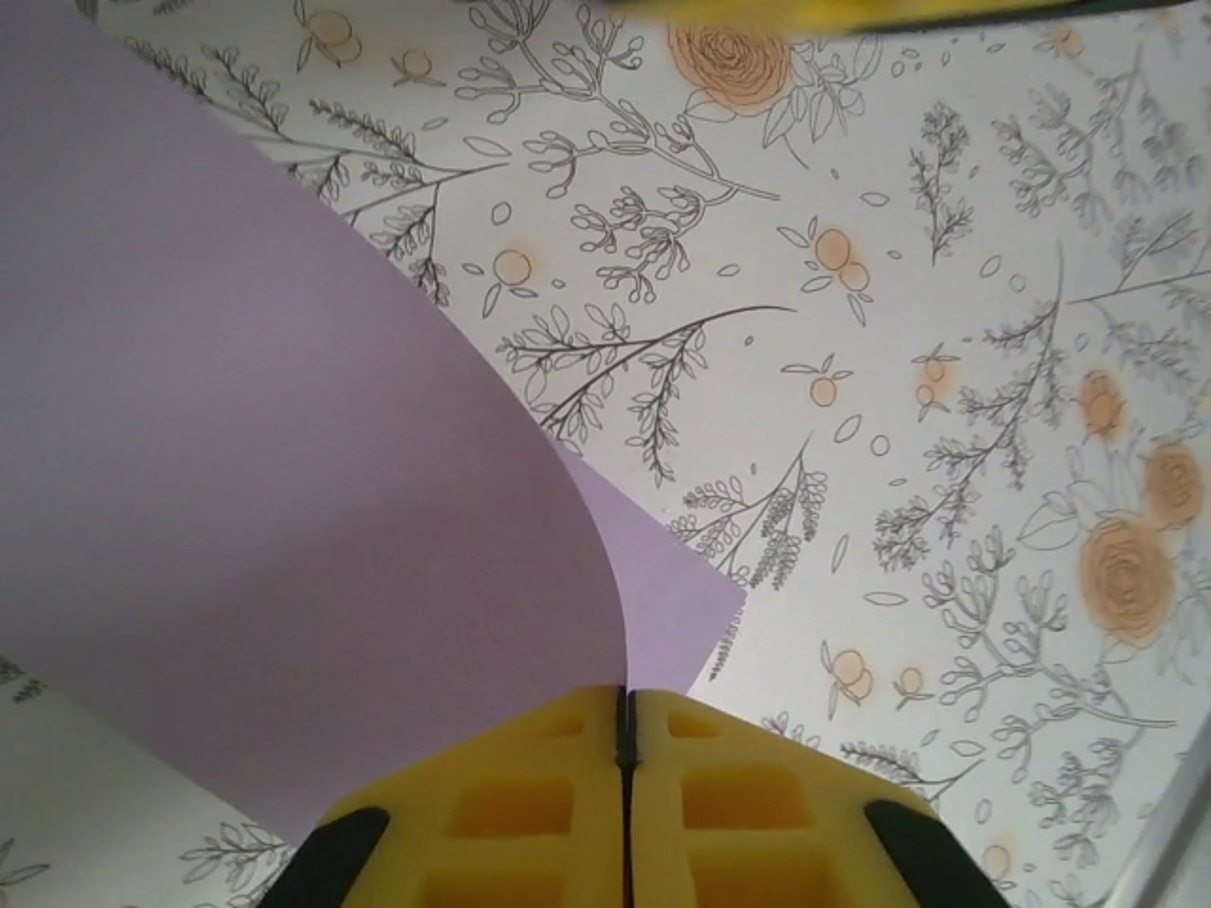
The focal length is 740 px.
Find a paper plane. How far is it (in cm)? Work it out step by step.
Position in the image: (284, 473)
Edge pixels: (53, 688), (402, 275)
Size in the image = sqrt((402 - 53)^2 + (688 - 275)^2) = 541 px
Real size ≈ 10.7 cm
Distance = focal length * real size / size in the image = 740 * 10.7 / 541 = 14.6 cm
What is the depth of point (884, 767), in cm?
19.1
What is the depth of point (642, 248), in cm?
19.0
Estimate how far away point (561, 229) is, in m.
0.18
